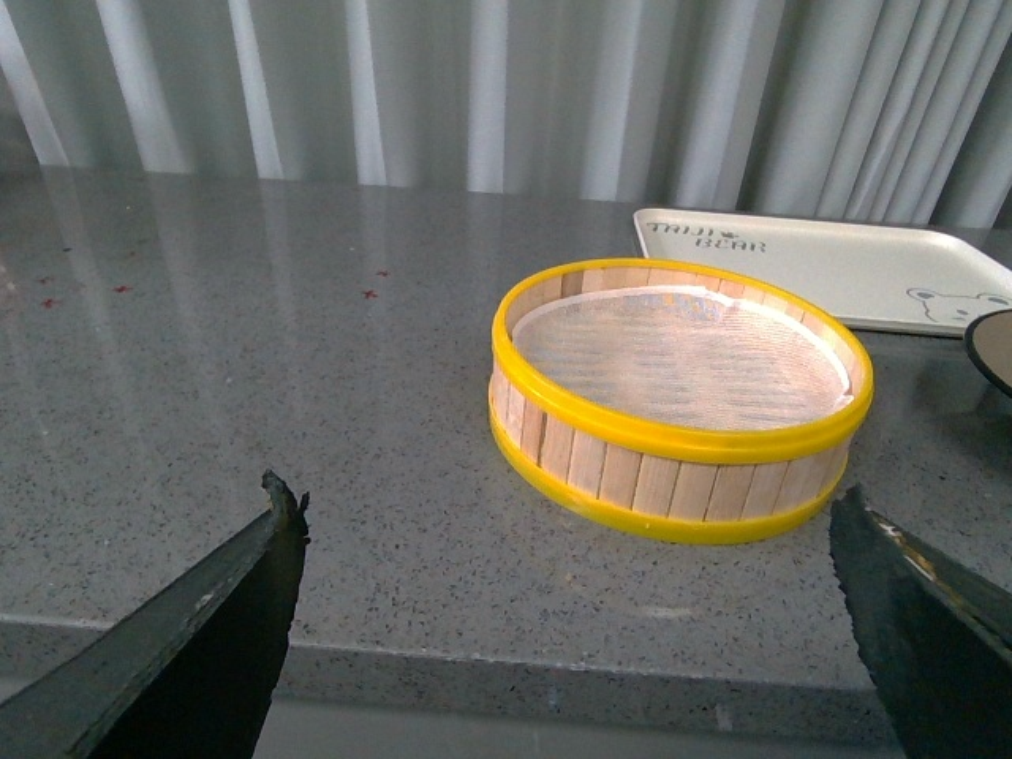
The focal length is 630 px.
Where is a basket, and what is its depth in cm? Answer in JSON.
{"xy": [675, 481], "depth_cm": 29.7}
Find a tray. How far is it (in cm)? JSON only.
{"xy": [905, 280], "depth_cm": 64.5}
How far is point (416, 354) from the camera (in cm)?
46.1
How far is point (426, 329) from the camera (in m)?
0.49
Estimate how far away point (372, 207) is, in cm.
75.0
